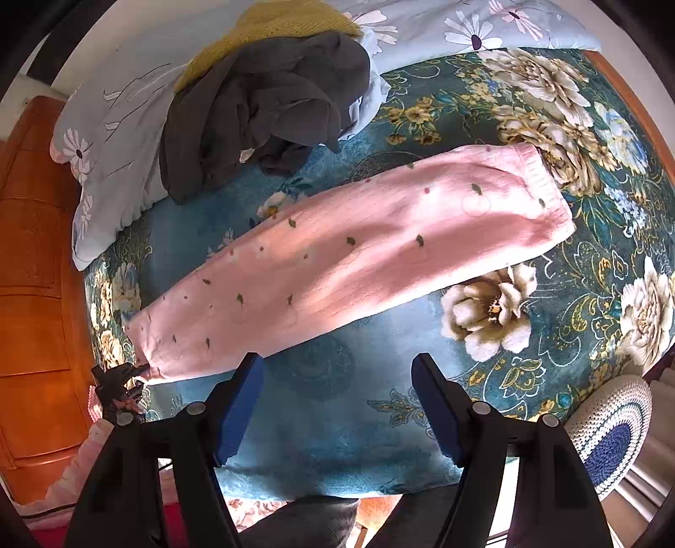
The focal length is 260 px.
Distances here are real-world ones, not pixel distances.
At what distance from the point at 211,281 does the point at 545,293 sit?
0.564 meters

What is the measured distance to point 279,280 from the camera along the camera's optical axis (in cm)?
39.9

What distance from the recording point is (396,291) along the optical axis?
326 mm

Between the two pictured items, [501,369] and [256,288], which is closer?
[501,369]

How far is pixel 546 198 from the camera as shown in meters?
0.255

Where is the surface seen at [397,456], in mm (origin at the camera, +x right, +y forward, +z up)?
(99, 350, -272)

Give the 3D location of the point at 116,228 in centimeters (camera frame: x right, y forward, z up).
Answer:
(-64.9, 54.5, 18.1)

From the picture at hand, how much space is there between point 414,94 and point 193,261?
1.837ft

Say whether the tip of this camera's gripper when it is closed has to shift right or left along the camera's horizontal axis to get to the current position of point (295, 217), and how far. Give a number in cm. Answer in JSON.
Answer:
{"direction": "left", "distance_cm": 6.6}

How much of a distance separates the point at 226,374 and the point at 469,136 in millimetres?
622

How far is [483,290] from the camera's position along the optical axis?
0.334 metres

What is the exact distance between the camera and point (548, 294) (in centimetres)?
30.0

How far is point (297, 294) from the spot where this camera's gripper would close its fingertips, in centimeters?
25.1

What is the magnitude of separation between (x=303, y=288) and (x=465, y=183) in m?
0.275

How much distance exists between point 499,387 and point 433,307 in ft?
0.547

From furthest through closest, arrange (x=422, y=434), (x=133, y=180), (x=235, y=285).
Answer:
(x=133, y=180)
(x=235, y=285)
(x=422, y=434)

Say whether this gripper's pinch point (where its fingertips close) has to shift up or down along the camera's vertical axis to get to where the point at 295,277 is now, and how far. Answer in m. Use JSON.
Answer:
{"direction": "up", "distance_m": 0.054}

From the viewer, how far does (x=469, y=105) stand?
343mm

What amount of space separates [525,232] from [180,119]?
57.7cm

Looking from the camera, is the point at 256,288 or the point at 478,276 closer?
the point at 478,276

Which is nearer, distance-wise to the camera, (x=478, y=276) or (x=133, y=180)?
(x=478, y=276)

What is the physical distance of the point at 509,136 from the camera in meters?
0.321

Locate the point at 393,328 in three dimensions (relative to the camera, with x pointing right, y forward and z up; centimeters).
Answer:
(8.3, 36.8, -5.6)

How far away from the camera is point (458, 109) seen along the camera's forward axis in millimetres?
349

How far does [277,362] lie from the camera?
1.368 feet

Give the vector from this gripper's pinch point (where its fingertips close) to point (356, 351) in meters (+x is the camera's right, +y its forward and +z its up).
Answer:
(0.029, 0.252, -0.057)

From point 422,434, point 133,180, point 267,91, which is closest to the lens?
point 267,91
